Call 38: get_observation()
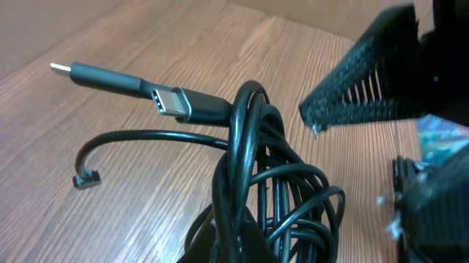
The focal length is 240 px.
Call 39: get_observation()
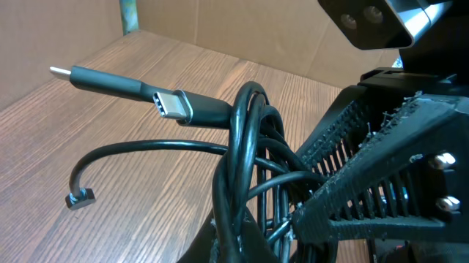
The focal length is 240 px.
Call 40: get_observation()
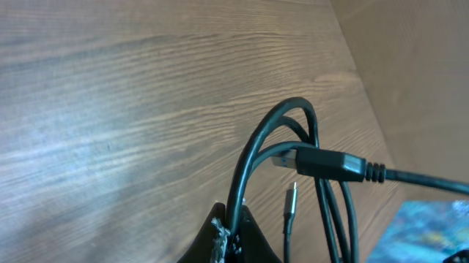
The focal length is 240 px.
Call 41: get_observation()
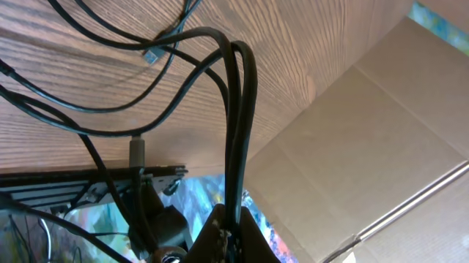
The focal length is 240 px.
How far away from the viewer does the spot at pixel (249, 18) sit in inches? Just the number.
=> 12.9
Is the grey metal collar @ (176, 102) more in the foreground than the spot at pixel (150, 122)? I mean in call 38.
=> Yep.
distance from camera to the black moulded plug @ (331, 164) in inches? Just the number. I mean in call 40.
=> 4.9
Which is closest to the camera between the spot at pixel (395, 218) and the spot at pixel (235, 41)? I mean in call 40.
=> spot at pixel (235, 41)
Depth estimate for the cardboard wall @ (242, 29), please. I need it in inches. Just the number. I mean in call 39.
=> 28.5
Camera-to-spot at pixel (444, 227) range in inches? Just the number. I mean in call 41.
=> 26.5
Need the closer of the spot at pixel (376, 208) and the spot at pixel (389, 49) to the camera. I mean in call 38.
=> spot at pixel (389, 49)
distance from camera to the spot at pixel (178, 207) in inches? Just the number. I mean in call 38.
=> 13.7
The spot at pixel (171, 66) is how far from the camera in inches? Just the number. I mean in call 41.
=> 12.1
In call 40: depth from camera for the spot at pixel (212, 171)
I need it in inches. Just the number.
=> 14.0
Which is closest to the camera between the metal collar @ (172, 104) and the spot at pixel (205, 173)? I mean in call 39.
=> metal collar @ (172, 104)
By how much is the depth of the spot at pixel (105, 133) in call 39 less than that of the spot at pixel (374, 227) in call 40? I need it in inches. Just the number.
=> 3.9
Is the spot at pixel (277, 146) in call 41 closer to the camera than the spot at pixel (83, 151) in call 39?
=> Nope.
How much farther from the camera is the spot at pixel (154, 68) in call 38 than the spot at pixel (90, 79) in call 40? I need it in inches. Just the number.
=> 9.2
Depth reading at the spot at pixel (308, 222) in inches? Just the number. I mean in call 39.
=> 4.1
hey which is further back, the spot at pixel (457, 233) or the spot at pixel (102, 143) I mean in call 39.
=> spot at pixel (102, 143)
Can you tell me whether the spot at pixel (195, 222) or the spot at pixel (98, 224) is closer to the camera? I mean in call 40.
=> spot at pixel (98, 224)
